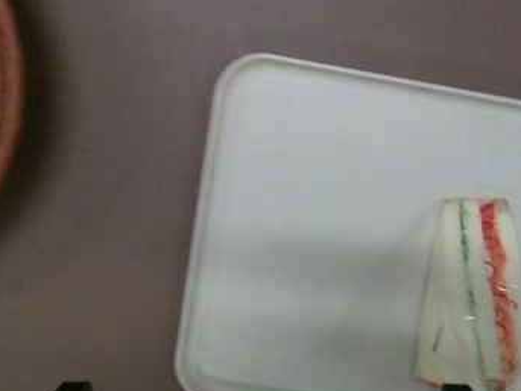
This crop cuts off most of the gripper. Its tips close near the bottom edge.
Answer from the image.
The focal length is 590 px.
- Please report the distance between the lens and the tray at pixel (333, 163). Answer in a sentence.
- I'd say 42.3 centimetres.
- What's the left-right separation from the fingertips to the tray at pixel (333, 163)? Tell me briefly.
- 2.6 centimetres right, roughly.
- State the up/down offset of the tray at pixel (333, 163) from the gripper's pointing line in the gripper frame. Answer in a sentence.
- I'd say 3.5 centimetres up.
